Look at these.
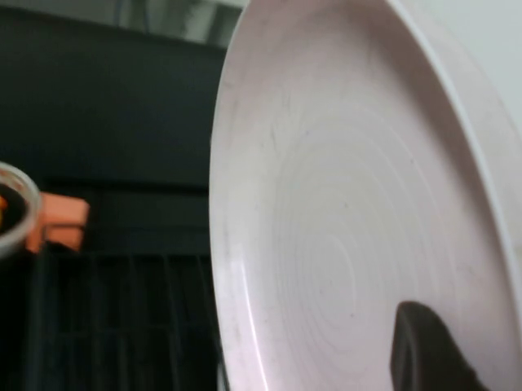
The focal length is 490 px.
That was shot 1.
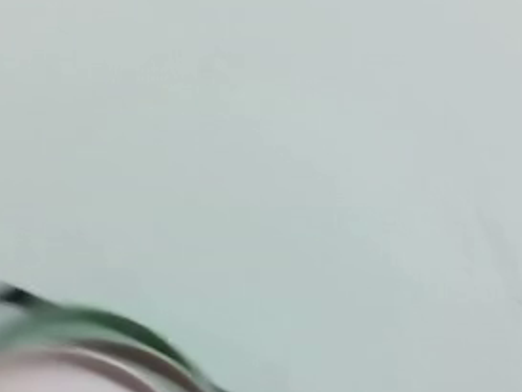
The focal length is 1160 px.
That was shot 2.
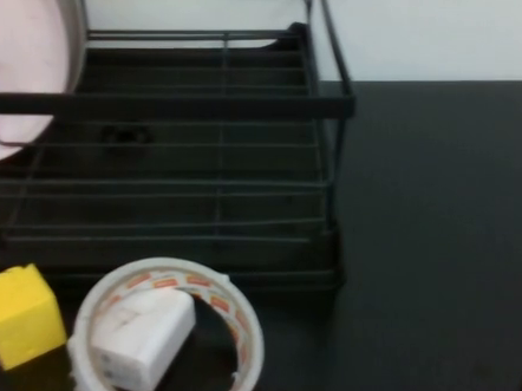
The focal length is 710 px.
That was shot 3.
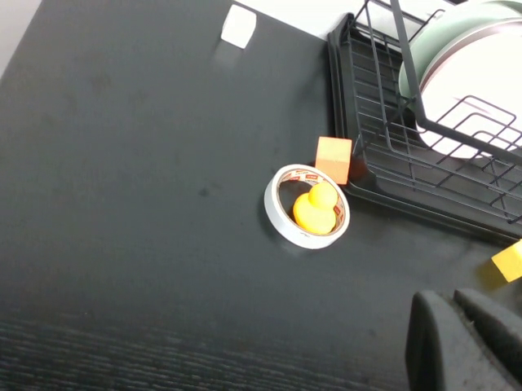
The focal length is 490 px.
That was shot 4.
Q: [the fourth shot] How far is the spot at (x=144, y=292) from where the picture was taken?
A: 0.408 meters
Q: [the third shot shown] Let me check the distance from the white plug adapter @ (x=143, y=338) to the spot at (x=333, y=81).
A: 0.358 meters
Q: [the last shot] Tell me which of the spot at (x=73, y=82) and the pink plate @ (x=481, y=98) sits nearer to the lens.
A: The spot at (x=73, y=82)
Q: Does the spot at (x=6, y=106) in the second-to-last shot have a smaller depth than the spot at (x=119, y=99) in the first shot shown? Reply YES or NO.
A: YES
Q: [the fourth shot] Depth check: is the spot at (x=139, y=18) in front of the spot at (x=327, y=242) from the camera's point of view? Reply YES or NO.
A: NO
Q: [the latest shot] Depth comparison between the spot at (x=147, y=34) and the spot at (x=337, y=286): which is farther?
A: The spot at (x=147, y=34)
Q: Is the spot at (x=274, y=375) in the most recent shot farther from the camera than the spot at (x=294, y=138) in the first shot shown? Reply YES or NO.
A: YES
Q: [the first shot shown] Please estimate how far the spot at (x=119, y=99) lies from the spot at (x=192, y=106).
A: 0.083 meters
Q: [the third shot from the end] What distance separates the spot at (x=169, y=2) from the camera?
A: 0.690 meters
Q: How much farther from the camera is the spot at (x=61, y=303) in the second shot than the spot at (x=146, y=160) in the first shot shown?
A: 0.248 meters
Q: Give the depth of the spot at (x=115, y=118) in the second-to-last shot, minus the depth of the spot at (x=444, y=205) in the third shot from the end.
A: -0.282 meters
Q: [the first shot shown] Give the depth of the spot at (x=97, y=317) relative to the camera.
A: 0.389 meters
